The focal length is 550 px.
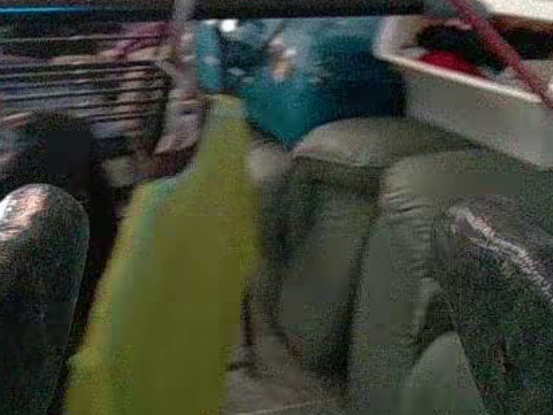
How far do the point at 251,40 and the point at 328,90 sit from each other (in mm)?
224

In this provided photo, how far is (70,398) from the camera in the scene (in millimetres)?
287

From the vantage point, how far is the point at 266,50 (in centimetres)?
104.6

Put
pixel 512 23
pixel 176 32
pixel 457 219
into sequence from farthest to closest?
1. pixel 512 23
2. pixel 176 32
3. pixel 457 219

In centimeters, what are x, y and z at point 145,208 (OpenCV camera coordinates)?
(-7.8, 0.1, 32.3)

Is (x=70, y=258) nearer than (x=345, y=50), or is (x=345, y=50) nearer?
(x=70, y=258)

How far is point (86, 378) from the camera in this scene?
0.910 ft

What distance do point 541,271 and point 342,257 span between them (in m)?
0.856

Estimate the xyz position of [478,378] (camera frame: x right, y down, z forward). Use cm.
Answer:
(3.1, 2.6, 8.8)

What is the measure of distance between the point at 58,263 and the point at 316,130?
87.7cm

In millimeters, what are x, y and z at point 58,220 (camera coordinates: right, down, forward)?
(-35, 2, 84)

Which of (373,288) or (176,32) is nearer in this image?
(176,32)

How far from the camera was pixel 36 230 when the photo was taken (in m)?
0.077

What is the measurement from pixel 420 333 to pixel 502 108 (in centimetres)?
36.2

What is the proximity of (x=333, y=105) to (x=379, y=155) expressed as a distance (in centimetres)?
17.1

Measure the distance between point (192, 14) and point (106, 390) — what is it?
25.4 centimetres

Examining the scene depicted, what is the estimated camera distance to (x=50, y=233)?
0.080 metres

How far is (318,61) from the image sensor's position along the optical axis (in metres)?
0.955

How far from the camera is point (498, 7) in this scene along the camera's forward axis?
0.779m

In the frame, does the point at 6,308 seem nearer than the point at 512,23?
Yes

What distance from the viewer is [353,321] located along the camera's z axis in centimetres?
93.6

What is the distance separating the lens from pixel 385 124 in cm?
94.9

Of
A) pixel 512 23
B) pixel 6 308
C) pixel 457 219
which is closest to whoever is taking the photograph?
pixel 6 308
